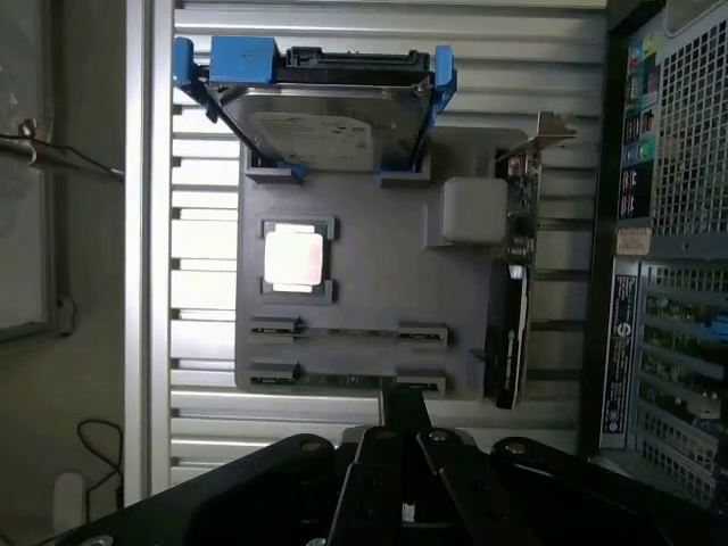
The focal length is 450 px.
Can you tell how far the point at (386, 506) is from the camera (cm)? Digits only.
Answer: 7.7
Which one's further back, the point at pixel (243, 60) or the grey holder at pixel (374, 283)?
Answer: grey holder
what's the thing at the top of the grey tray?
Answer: it's a hard drive in a blue and black caddy.
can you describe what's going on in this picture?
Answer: a robot's black gripper is reaching in over a grey tray holding various computer parts, set on a ridged metal surface. part of an open computer case stands along the right side, and a wall with some dark cables is on the left.
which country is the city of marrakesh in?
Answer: marrakesh is in morocco.
